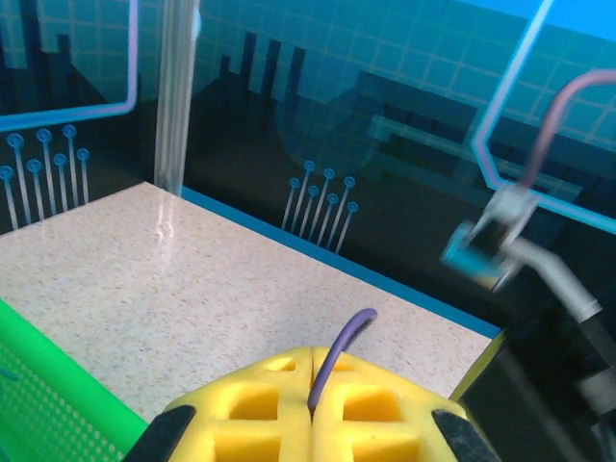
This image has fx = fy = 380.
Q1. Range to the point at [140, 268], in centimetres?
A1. 50 cm

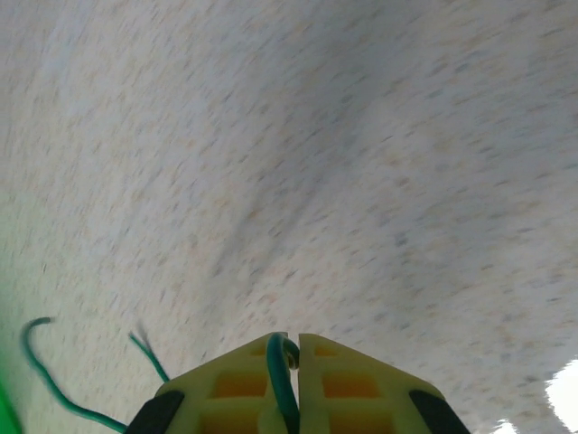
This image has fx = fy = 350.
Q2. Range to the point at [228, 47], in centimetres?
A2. 20 cm

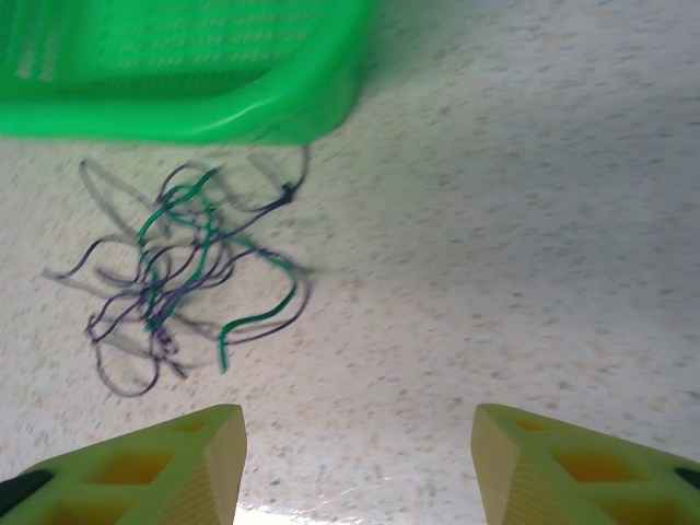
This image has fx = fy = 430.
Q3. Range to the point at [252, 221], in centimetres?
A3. 23 cm

